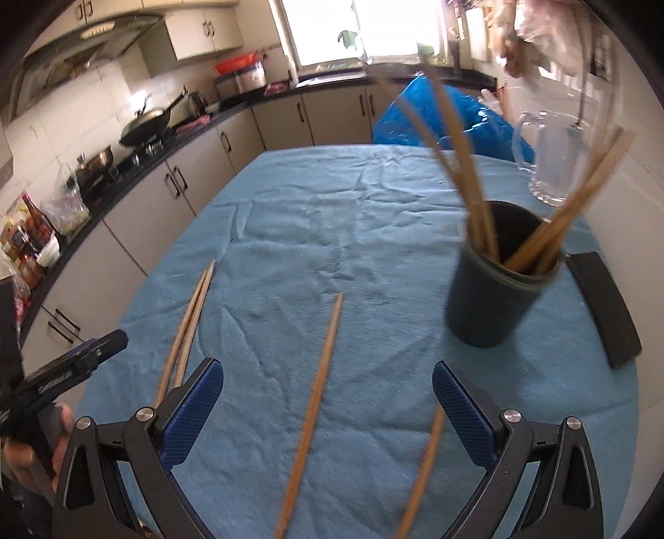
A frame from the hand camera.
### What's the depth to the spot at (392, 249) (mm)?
281 mm.

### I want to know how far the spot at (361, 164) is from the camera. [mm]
425 mm.

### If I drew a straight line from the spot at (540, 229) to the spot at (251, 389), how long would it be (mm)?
271 mm.

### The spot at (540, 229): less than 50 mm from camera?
No.

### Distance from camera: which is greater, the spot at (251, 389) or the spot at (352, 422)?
The spot at (251, 389).

